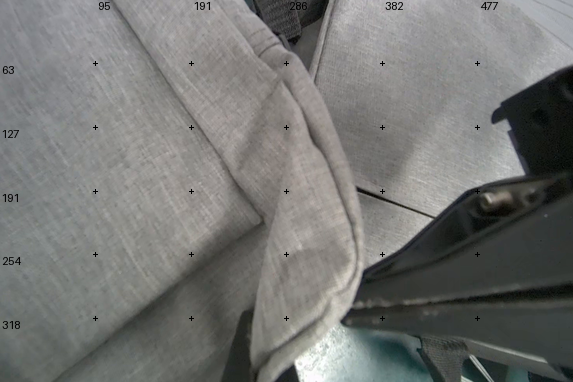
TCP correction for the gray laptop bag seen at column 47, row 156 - left: 7 centimetres / up: 6 centimetres
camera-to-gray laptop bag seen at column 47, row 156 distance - 9 centimetres
